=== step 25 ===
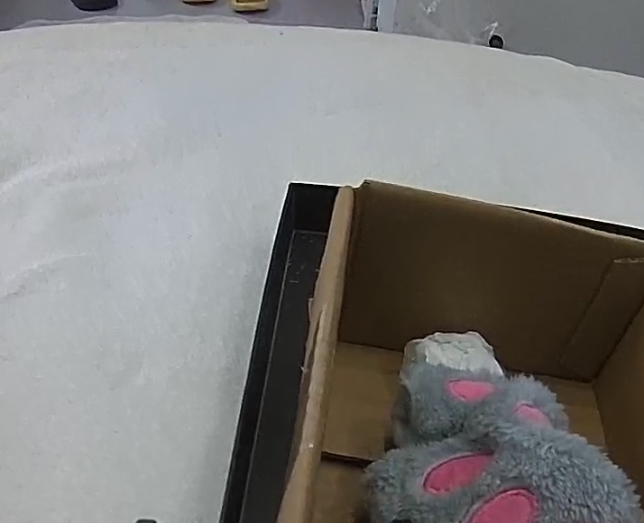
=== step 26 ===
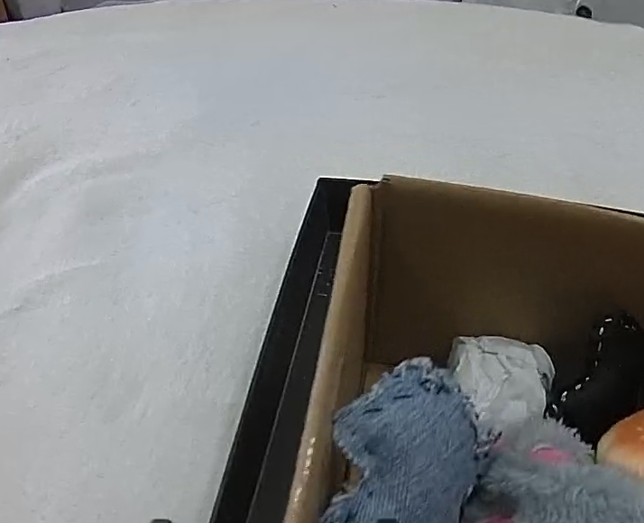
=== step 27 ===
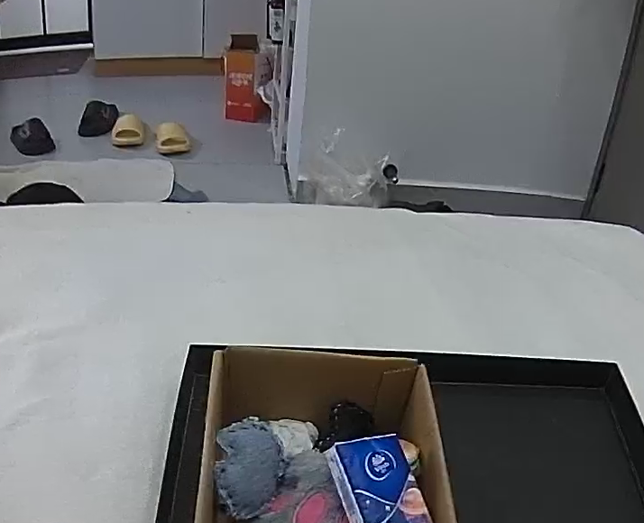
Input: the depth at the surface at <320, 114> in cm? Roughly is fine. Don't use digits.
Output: One hundred seventy-eight centimetres
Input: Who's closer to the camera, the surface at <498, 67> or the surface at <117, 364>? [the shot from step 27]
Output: The surface at <117, 364>
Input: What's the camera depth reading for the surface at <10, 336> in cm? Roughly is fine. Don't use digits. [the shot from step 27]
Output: Sixty-two centimetres
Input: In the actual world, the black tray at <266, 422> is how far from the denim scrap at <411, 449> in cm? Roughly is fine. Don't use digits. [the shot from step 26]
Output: Eleven centimetres
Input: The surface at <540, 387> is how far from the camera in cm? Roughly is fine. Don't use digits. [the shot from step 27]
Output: Sixty-one centimetres
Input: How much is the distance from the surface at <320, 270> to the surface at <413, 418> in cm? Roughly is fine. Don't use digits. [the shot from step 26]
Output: Seventeen centimetres
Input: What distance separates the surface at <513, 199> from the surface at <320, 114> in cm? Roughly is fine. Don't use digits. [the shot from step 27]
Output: Sixty-two centimetres
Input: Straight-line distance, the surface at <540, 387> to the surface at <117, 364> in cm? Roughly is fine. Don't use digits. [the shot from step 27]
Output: Forty centimetres
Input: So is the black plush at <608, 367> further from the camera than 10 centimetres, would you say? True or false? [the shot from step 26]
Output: True
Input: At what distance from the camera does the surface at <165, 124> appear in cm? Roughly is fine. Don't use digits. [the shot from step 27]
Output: Two hundred twelve centimetres
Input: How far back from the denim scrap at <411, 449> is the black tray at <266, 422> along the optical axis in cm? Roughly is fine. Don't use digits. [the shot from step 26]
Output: Ten centimetres
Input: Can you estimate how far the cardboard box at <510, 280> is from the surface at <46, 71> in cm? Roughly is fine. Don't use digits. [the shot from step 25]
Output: Forty-eight centimetres
